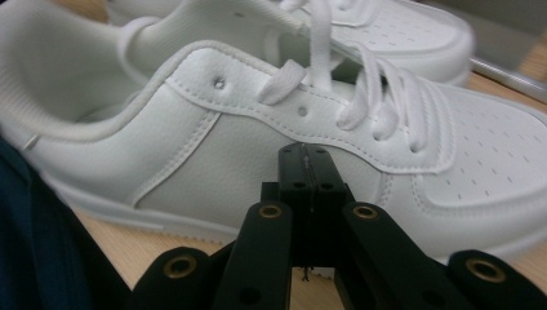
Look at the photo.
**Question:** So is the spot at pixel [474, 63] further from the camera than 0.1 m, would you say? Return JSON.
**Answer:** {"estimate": true}

